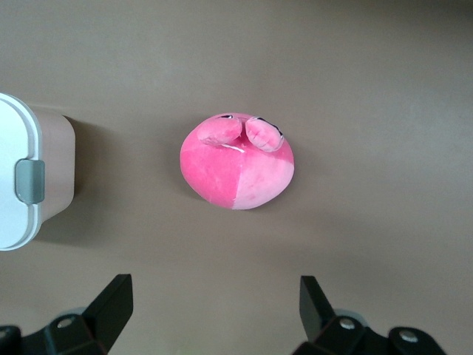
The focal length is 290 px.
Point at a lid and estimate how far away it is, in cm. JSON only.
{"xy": [22, 166], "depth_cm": 36.8}
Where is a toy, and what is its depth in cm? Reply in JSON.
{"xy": [237, 158], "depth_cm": 40.5}
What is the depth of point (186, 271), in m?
0.593
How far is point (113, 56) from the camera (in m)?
0.520
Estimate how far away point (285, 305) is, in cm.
59.9
